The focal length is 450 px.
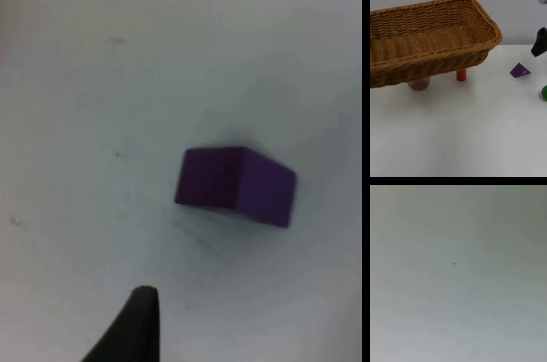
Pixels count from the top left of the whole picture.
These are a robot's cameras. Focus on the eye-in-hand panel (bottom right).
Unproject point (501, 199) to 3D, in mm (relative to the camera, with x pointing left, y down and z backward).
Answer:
(-27, -46, -278)

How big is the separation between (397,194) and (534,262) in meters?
0.10

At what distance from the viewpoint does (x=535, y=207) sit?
0.940ft

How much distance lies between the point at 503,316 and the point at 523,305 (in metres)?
0.02

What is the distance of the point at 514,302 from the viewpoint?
0.29 metres

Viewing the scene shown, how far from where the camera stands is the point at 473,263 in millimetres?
279

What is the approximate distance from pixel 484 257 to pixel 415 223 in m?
0.05

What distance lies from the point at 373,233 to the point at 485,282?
7.4 centimetres

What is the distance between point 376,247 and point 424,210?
34 mm

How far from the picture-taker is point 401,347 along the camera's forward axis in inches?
10.77

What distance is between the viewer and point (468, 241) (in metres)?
0.28

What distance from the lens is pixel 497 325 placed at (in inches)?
11.48

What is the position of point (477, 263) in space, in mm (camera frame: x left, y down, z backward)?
(-12, -6, -280)

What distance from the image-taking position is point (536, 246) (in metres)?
0.29

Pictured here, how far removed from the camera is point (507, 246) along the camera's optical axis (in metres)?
0.28

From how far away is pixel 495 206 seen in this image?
0.28 m

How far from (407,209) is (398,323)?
0.218ft

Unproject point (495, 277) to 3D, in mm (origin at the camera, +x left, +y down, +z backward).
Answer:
(-24, 2, -286)
